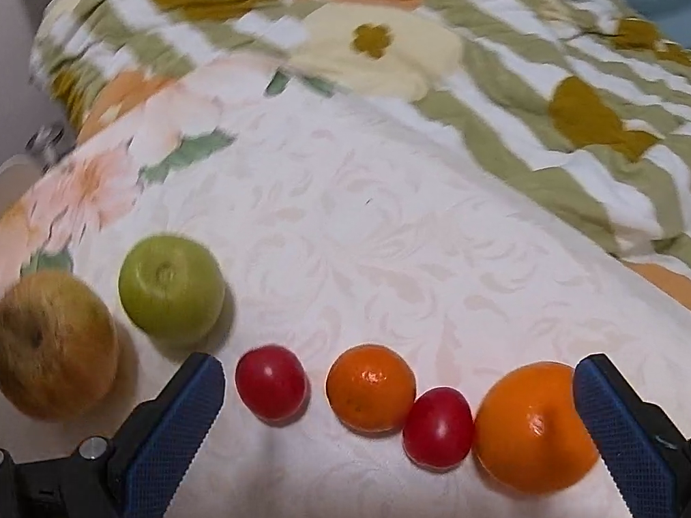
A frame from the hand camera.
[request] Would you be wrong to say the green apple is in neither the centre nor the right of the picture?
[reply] No
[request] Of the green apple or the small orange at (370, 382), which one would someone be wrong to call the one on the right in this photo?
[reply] The green apple
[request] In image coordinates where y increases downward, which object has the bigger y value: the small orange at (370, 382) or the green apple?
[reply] The small orange
